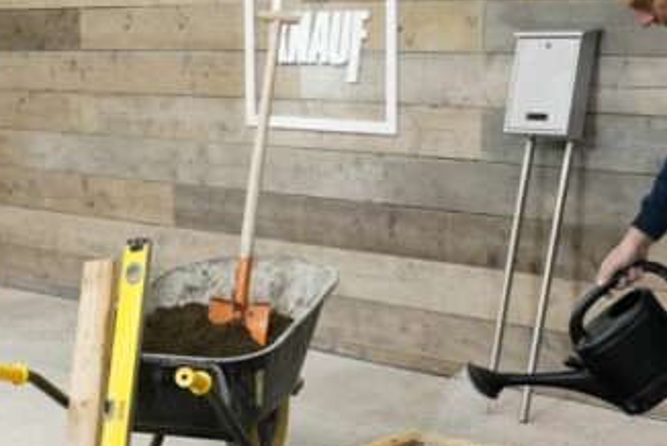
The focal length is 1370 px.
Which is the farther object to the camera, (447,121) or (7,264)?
(7,264)

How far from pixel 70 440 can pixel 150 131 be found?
2.88 meters

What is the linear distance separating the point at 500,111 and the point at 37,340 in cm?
211

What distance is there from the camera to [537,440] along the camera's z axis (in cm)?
411

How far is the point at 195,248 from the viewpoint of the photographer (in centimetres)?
568

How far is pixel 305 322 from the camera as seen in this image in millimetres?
3296

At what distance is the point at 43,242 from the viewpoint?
6377 mm

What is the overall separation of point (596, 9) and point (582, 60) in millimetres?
185

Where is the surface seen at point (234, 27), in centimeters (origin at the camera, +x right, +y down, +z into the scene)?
(-39, -77, 537)

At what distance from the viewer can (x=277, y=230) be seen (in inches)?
209

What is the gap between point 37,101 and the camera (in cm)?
631

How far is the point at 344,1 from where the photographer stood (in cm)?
496

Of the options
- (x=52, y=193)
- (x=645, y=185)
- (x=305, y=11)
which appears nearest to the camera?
(x=645, y=185)

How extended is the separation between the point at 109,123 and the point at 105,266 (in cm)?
296

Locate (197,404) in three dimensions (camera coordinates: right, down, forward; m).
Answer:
(-0.31, 0.41, 3.10)

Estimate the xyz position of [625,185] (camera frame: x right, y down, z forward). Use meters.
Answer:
(0.91, -0.12, 4.30)

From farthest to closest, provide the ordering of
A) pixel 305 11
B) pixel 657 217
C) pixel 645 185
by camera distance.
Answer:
1. pixel 305 11
2. pixel 645 185
3. pixel 657 217

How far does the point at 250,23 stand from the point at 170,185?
85cm

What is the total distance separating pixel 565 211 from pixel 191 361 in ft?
5.86

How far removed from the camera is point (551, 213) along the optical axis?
449cm

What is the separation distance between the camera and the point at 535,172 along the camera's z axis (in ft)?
14.8

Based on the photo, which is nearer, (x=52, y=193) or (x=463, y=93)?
(x=463, y=93)

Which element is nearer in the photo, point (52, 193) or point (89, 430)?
point (89, 430)
